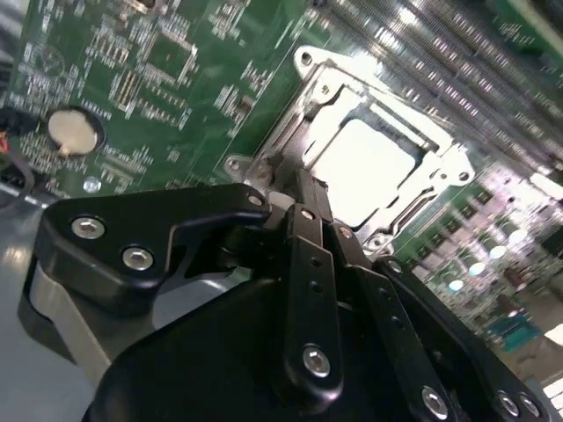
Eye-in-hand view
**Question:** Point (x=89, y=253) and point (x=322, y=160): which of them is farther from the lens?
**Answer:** point (x=322, y=160)

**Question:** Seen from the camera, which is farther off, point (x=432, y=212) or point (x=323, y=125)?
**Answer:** point (x=432, y=212)

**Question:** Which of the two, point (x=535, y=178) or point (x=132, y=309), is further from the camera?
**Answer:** point (x=535, y=178)

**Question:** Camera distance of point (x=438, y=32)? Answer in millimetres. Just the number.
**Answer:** 133

